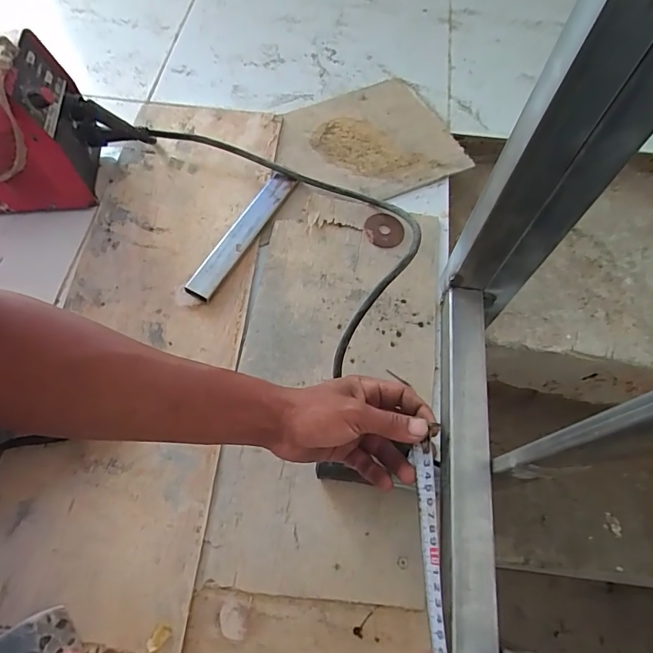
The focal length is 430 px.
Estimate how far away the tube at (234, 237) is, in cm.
58.0
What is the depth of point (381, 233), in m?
0.588
